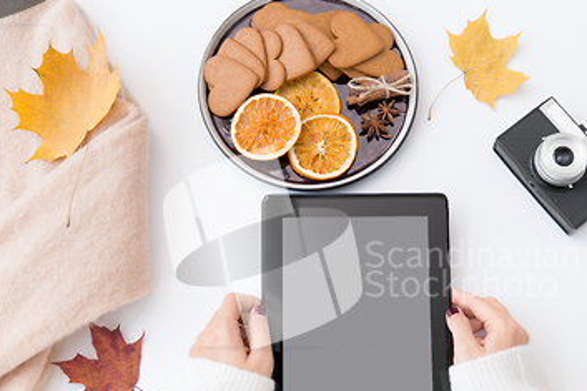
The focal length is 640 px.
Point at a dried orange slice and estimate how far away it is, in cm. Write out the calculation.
Position in the image: (265, 127)
Opposite edges: (233, 142), (298, 112)
Apparent size = sqrt((298 - 233)^2 + (142 - 112)^2) = 72 px
Real size ≈ 6.2 cm
Depth = focal length * real size / apparent size = 640 * 6.2 / 72 = 55.1 cm
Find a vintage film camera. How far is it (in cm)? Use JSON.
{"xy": [559, 165], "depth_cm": 55.9}
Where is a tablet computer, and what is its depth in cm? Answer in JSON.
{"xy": [358, 336], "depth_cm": 56.8}
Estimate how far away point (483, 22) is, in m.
0.604
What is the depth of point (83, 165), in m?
0.550
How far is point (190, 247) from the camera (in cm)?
58.3
